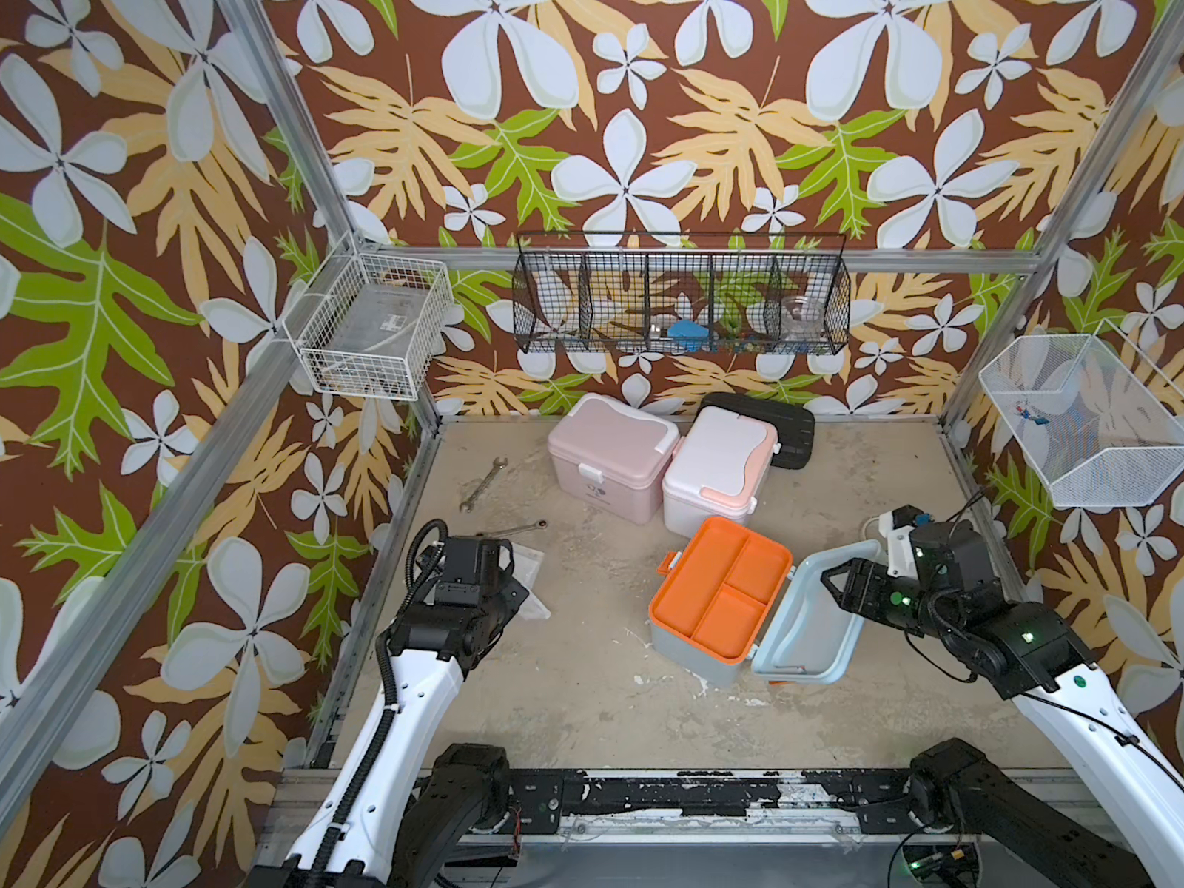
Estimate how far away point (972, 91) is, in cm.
76.9
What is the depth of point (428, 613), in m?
0.560
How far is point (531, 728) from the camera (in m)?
0.826
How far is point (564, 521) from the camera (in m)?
1.061
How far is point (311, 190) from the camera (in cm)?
84.8
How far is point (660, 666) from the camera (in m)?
0.884
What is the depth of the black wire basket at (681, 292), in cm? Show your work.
Edge pixels: (681, 232), (681, 352)
True size ~ 21.1 cm
Size in the image = 352 - 232 = 120 px
Focal length ~ 540 px
Depth = focal length * true size / size in the image = 540 * 21.1 / 120 = 95.0 cm
